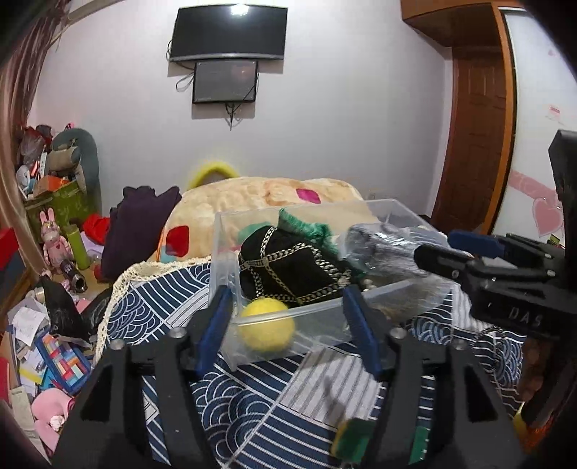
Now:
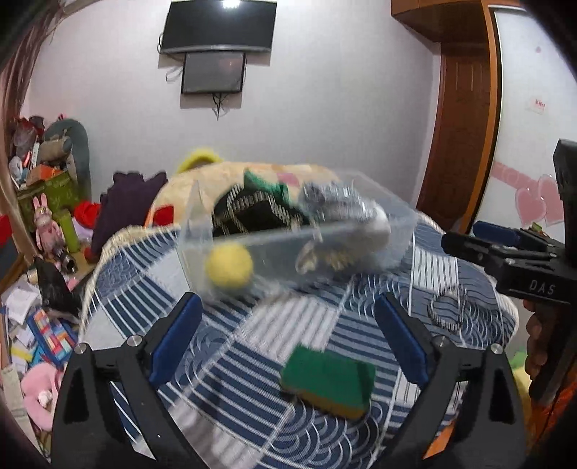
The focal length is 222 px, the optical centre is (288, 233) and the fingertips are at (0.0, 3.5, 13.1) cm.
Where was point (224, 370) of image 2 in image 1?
[267, 439]
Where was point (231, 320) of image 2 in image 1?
[272, 385]
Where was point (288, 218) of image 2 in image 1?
[336, 274]
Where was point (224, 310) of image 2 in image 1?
[263, 372]
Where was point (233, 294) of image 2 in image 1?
[272, 357]
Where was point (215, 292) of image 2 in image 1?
[252, 356]
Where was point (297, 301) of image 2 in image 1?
[342, 360]
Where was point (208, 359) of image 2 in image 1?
[249, 428]
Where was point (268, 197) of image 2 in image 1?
[309, 243]
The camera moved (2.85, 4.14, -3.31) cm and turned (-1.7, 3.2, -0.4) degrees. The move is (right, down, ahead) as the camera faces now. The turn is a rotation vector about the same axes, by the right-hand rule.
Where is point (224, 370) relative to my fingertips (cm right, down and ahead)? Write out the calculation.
Match in image 1: (267, 439)
Lens distortion: too large to triangulate
Estimated depth ≈ 14.9 cm
Right of the camera ≈ -5.2 cm
Down from the camera ≈ 11.1 cm
From the fingertips = (right, down, depth) − fingertips = (-5.2, 11.1, 14.9) − (0.0, 3.5, 13.1) = (-5.2, 7.6, 1.8) cm
Would the fingertips close on that exact spot? no
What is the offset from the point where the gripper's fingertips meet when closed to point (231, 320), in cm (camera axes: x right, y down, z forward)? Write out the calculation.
Match in image 1: (272, 385)
Lens distortion: too large to triangulate
Estimated depth ≈ 19.1 cm
Right of the camera ≈ -5.3 cm
Down from the camera ≈ 8.1 cm
From the fingertips = (right, down, depth) − fingertips = (-5.3, 8.1, 19.1) − (0.0, 3.5, 13.1) = (-5.3, 4.6, 6.0) cm
Would the fingertips close on that exact spot? no
